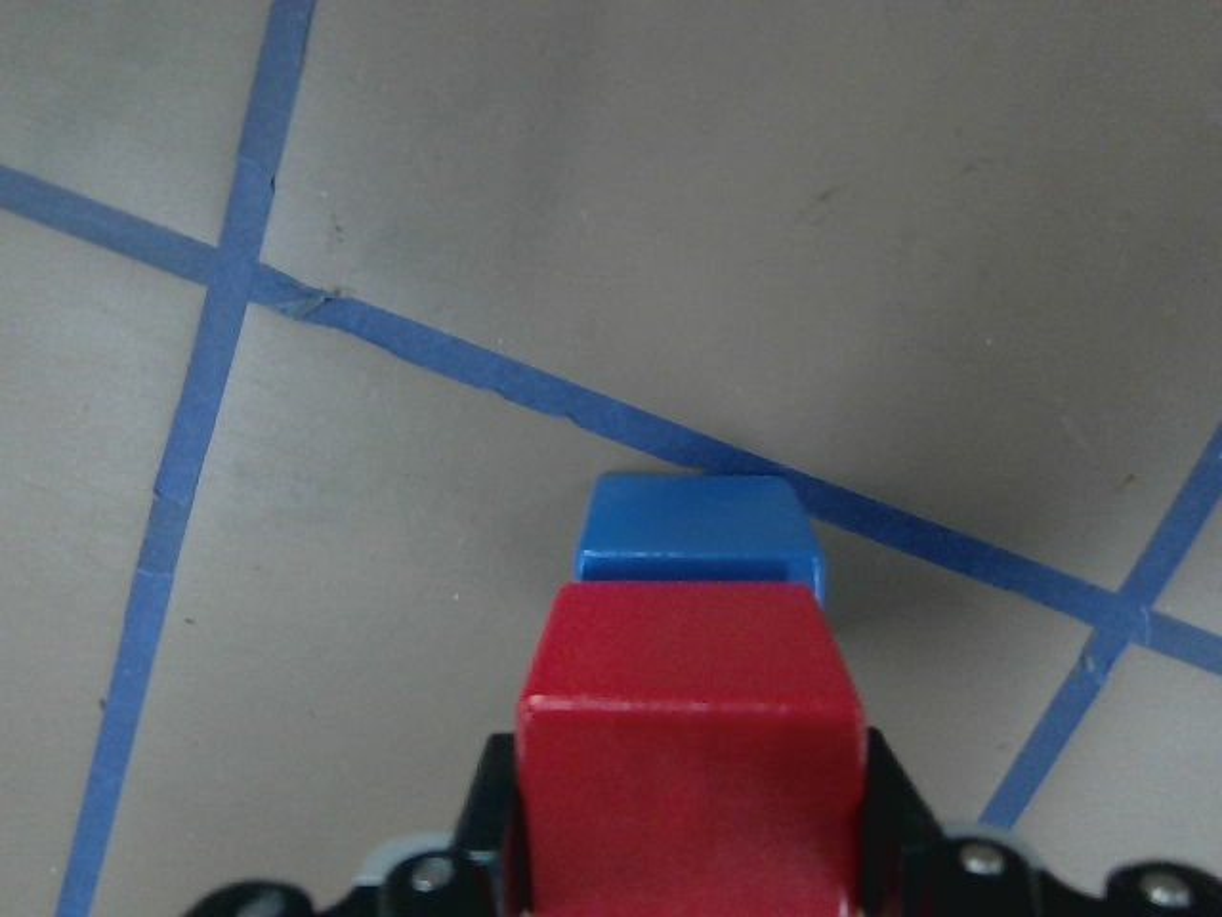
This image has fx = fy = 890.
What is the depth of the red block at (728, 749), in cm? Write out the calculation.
Physical span ≈ 5.3 cm
Edge pixels: (520, 749), (863, 749)
Span in pixels = 863 - 520 = 343 px
Depth = focal length · physical span / span in pixels = 890 · 5.3 / 343 = 13.8 cm
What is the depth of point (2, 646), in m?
0.245
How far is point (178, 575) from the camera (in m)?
0.236
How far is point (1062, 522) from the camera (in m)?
0.220
